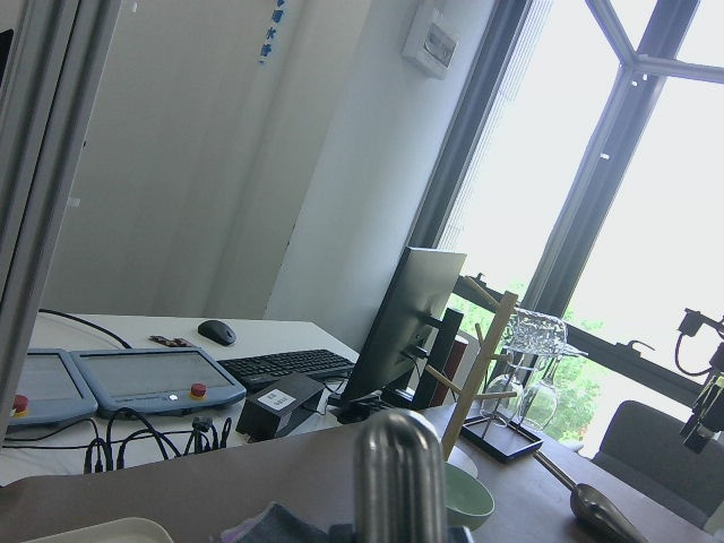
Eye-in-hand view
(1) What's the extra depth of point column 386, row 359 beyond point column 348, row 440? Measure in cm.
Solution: 17.2 centimeters.
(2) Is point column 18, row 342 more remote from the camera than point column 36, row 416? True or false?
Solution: False.
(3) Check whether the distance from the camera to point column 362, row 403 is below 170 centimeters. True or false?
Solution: True.
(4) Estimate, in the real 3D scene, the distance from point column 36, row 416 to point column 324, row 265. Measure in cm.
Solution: 191.4 centimeters.
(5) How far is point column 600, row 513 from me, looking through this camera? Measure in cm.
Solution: 91.6 centimeters.
